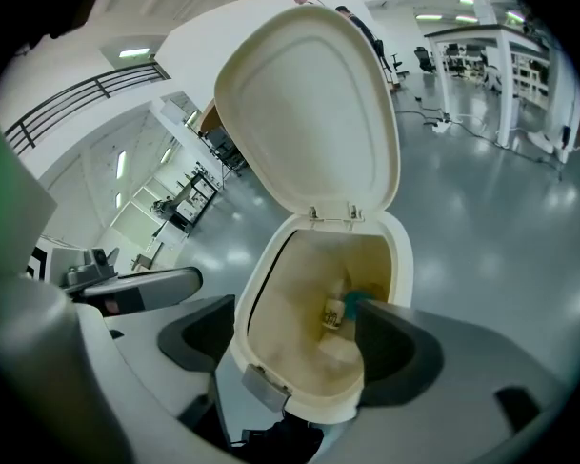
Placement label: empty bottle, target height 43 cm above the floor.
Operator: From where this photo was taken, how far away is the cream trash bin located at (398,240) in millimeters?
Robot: ~143 mm
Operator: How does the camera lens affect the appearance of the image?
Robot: The image shows strong wide-angle distortion, with dark, rounded corners around the frame.
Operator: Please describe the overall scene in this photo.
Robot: The photo shows a spacious indoor area with white walls, a shiny grey floor and ceiling lights. In the foreground, gripper fingers are positioned around a cream bin that has a few items inside. Tables, chairs and other equipment are visible in the background, along with a dark railing on an upper level.
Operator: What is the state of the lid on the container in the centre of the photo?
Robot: It is open.
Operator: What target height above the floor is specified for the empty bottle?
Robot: The specified target height is 43 cm above the floor.
